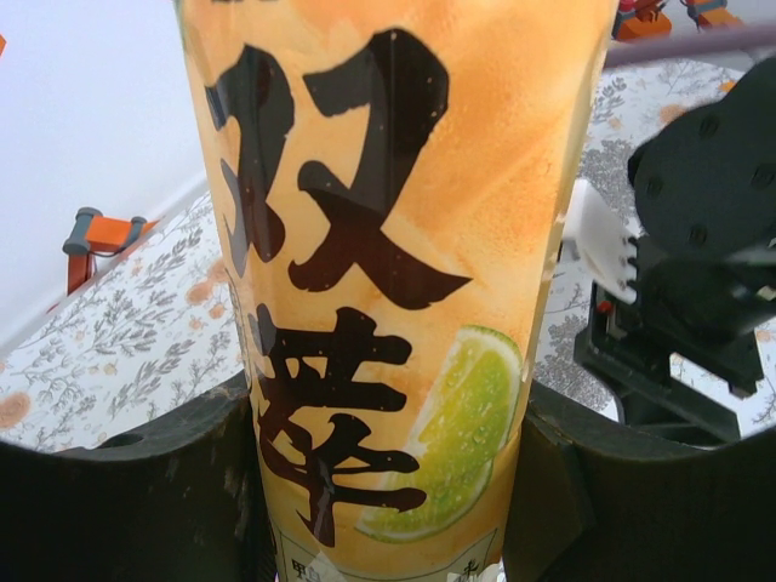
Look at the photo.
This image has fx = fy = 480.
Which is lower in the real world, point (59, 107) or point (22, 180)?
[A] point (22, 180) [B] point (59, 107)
[A] point (22, 180)

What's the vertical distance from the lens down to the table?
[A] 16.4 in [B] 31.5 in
[A] 16.4 in

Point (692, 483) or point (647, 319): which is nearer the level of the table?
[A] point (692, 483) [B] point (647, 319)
[B] point (647, 319)

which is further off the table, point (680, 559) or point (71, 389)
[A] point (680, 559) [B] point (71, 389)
[A] point (680, 559)

